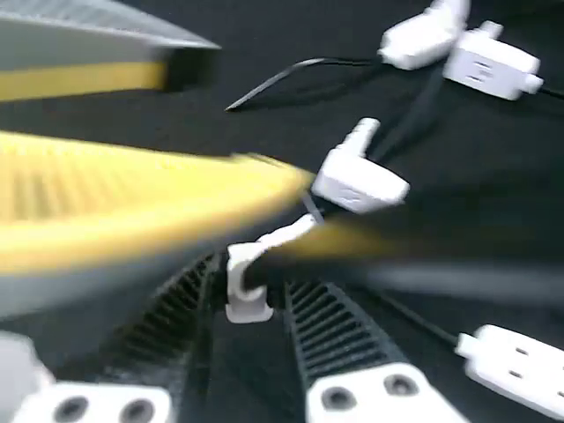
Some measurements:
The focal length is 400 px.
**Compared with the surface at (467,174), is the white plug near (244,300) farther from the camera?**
No.

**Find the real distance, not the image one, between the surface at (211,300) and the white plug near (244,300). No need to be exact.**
About 17 mm.

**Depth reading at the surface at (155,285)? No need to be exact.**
About 243 mm.

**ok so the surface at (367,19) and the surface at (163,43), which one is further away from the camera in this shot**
The surface at (367,19).

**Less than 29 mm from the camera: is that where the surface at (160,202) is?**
No.

